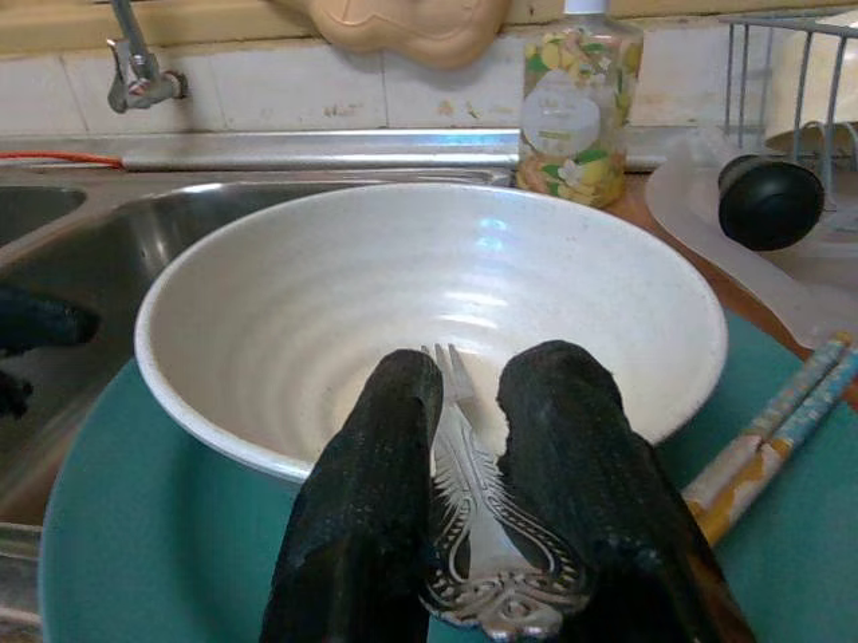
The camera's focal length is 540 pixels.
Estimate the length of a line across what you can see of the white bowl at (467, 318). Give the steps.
True size ≈ 15.9 cm
Edges: (137, 355), (712, 292)
Size in pixels = √((712 - 137)² + (355 - 292)²) = 578 px
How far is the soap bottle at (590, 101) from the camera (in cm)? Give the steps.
True size ≈ 7.6 cm
Edges: (524, 93), (629, 107)
Size in pixels = √((629 - 524)² + (107 - 93)²) = 106 px
Distance = focal length × true size / size in pixels = 540 × 7.6 / 106 = 38.7 cm
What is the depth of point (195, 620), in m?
0.13
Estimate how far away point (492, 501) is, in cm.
7.7
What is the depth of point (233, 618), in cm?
13.4
